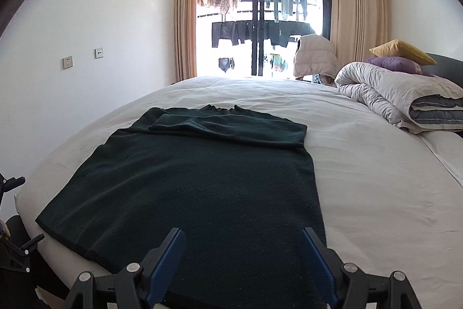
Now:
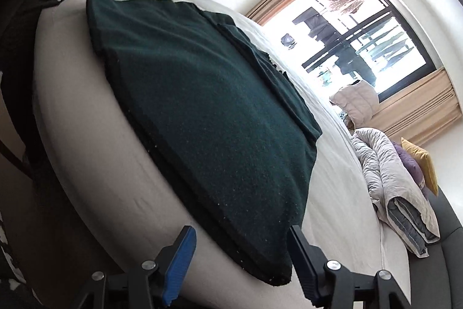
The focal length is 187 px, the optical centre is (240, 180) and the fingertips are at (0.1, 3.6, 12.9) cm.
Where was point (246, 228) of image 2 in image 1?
[269, 308]
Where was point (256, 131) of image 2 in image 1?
[234, 211]
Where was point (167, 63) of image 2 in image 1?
[128, 222]
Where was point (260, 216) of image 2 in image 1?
[277, 289]
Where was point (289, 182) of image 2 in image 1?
[295, 226]
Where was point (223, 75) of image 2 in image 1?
[176, 185]
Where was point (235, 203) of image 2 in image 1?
[248, 297]
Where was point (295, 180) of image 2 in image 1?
[300, 218]
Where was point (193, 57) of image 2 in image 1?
[144, 194]
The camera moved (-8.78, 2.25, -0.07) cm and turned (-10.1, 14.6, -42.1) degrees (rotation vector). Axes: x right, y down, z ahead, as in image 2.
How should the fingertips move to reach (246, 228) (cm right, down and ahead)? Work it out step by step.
In image 1: (269, 308)
Lens distortion: too large to triangulate
Depth: about 13.2 cm
Right of the camera = (x - centre x) * depth / focal length = (246 - 240) * 13.2 / 187 = 0.4 cm
Down from the camera = (y - centre y) * depth / focal length = (228 - 180) * 13.2 / 187 = 3.4 cm
From the fingertips = (right, down, depth) - fingertips = (0.4, 3.4, 13.2) - (0.1, 3.6, 12.9) = (0.3, -0.2, 0.3) cm
Between the fingers? yes
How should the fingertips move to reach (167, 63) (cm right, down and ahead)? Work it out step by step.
In image 1: (128, 222)
Lens distortion: too large to triangulate
Depth: about 14.7 cm
Right of the camera: about -7.1 cm
Down from the camera: about -11.4 cm
From the fingertips = (right, down, depth) - fingertips = (-7.1, -11.4, 14.7) - (0.1, 3.6, 12.9) = (-7.2, -15.0, 1.8) cm
Between the fingers? no
